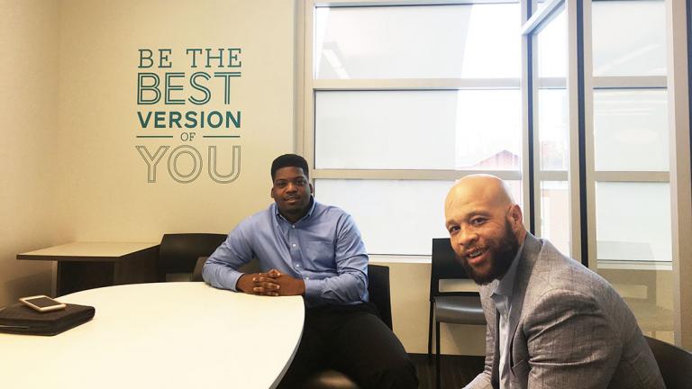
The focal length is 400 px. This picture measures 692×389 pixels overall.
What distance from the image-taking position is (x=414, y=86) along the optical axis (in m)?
3.21

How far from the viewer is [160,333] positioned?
125cm

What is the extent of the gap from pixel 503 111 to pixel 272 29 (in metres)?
1.97

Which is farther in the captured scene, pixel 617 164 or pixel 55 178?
pixel 55 178

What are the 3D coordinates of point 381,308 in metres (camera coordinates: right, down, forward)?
(0.19, 0.59, 2.07)

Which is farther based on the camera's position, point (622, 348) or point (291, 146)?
point (291, 146)

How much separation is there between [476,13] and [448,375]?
9.28 feet

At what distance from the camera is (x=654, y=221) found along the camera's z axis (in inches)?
68.1

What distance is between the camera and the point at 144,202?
127 inches

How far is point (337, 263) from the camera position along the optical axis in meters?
2.18

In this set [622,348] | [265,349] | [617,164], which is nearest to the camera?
[622,348]

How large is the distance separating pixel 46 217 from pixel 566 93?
384cm

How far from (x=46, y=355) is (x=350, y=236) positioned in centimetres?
142

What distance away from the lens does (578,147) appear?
7.25 ft

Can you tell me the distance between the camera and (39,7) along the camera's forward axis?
3.04 meters

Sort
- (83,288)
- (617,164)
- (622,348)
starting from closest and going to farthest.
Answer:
(622,348), (617,164), (83,288)

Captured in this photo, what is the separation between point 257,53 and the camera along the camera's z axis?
124 inches

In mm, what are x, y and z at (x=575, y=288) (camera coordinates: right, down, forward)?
(542, 222, 938)

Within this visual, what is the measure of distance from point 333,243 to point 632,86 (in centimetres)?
163

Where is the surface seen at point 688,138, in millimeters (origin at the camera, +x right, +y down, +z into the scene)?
(1258, -207, 1457)

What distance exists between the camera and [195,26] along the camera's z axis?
3.20m

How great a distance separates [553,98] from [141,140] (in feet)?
10.2

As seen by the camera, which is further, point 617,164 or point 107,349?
point 617,164
